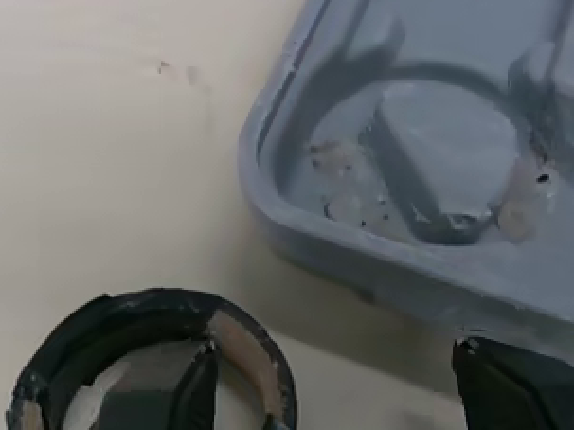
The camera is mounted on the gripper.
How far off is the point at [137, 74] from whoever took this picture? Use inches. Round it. 6
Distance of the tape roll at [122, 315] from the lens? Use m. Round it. 0.11
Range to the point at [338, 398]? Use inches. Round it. 4
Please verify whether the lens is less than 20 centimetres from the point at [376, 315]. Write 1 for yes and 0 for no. 1
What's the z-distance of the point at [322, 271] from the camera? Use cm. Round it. 11
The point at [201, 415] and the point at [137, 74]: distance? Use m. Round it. 0.09
